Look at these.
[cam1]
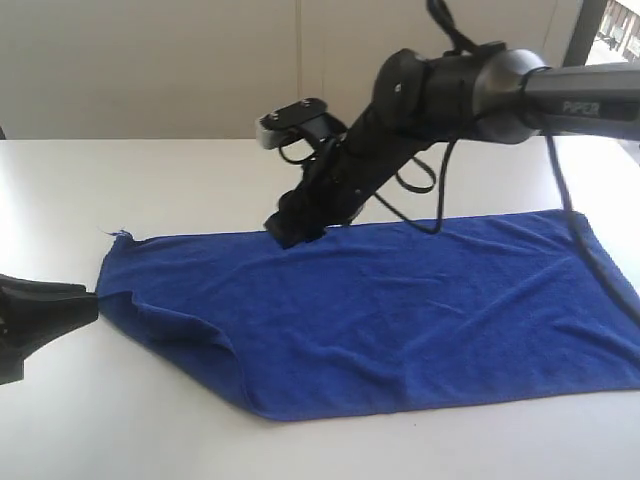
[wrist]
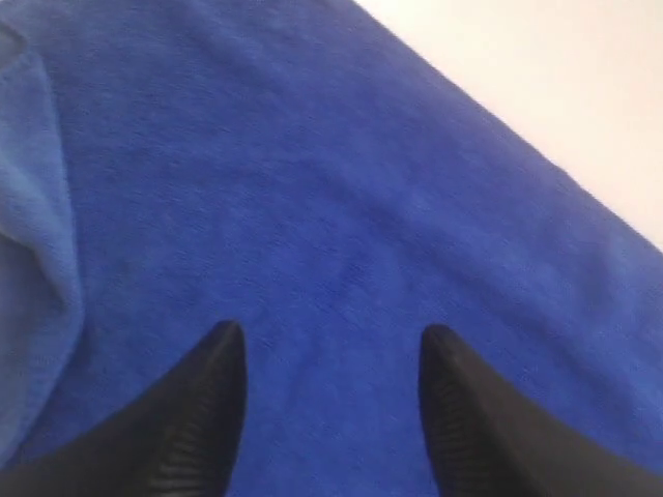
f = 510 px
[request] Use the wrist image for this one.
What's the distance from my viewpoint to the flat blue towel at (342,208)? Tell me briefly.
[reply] Close to 22.6 centimeters.
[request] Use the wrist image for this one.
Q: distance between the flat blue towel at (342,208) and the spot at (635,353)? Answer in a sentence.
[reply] It comes to 12.8 centimeters.
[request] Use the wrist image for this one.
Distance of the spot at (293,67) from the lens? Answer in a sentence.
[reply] Its depth is about 24.7 centimeters.
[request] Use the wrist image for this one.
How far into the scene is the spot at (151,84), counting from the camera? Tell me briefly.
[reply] Around 25.3 centimeters.
